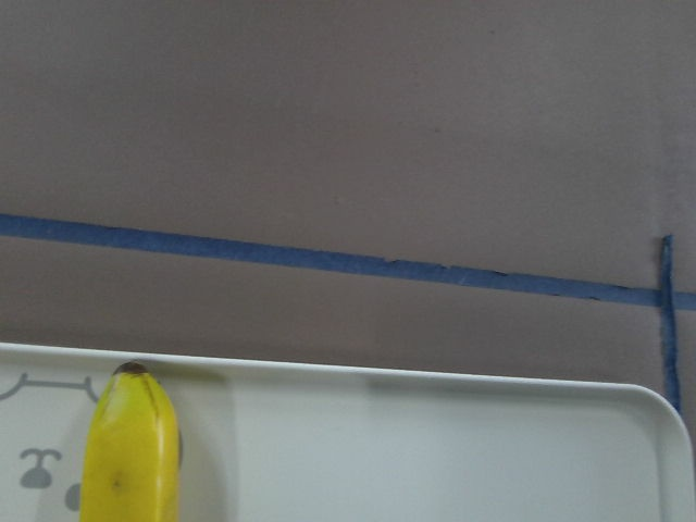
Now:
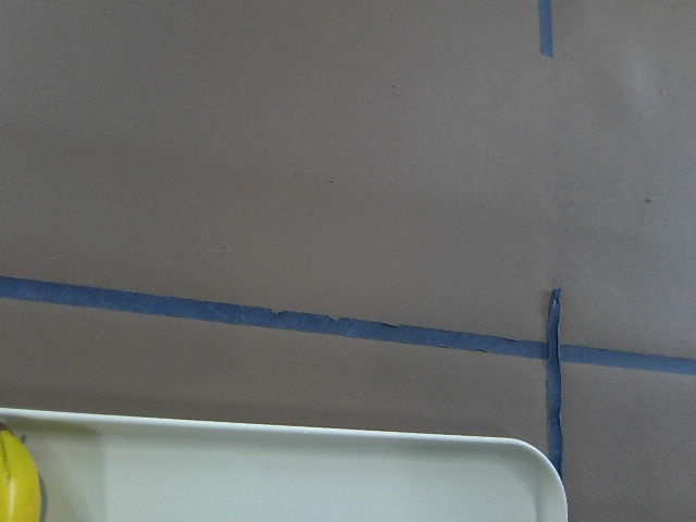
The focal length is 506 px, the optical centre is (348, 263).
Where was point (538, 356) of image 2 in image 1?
[652, 303]
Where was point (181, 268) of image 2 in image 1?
[295, 218]
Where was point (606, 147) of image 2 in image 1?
out of view
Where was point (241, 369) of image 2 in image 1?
[359, 317]
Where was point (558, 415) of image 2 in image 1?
[675, 364]
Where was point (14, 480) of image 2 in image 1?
[161, 418]
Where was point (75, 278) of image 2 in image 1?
[196, 230]
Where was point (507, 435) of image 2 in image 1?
[624, 383]
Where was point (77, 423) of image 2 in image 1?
[209, 369]
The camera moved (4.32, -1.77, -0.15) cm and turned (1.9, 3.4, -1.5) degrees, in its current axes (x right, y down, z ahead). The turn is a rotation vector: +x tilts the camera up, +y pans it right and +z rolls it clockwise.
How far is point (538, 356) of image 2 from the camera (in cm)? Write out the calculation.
Match in image 1: (652, 303)
Lens distortion: small
Without the rotation = (652, 303) rotated by (-1.9, -3.4, 1.5) degrees = (612, 326)
Shift in x = 612 - 538 = 74 px
Pixels from centre = 612 - 348 = 264 px
Depth = (focal length * move right - pixels from centre * move ahead) / shift = (506 * 4.32 - 264 * (-0.15)) / 74 = (2185.92 - (-39.6)) / 74 = 2225.52 / 74 = 30.1 cm
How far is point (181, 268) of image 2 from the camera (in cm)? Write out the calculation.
Match in image 1: (295, 218)
Lens distortion: small
Without the rotation = (295, 218) rotated by (-1.9, -3.4, 1.5) degrees = (266, 233)
Shift in x = 266 - 181 = 85 px
Pixels from centre = 266 - 348 = -82 px
Depth = (focal length * move right - pixels from centre * move ahead) / shift = (506 * 4.32 - (-82) * (-0.15)) / 85 = (2185.92 - 12.3) / 85 = 2173.62 / 85 = 25.6 cm
